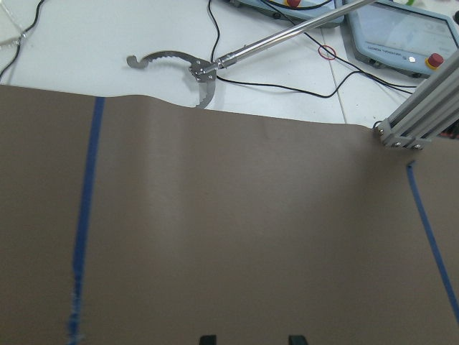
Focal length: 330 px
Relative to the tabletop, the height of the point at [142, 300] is 0.000 meters.
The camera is 0.350 meters above the tabletop.
